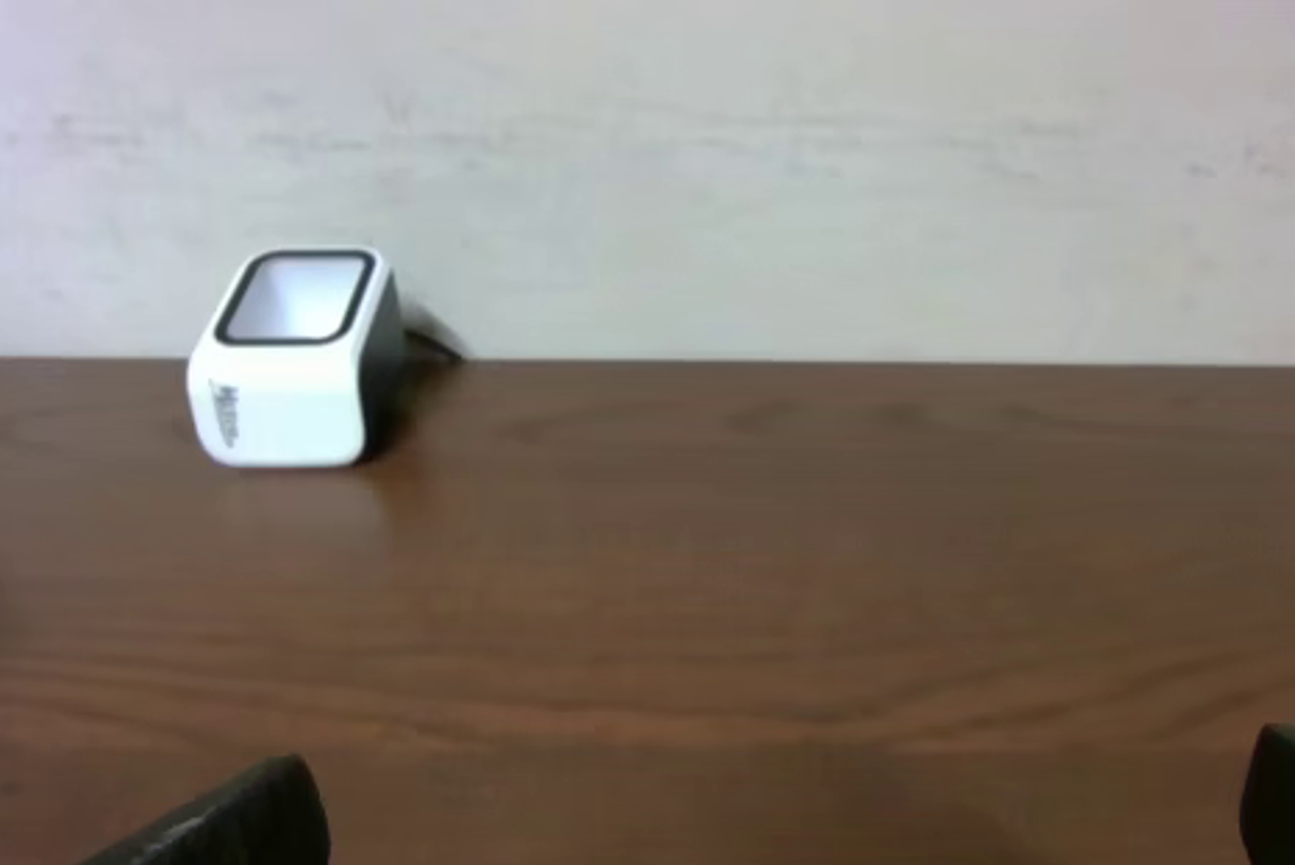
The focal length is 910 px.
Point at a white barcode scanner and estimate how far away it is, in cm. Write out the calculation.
Pixel: (293, 371)
Endpoints: (193, 357), (404, 357)
Span in pixels = 404 - 193 = 211 px
Real span ~ 10.9 cm
Distance = focal length * real span / span in pixels = 910 * 10.9 / 211 = 47.0 cm
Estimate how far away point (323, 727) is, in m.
0.319
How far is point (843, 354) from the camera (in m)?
0.593
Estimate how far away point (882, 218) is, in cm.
54.7
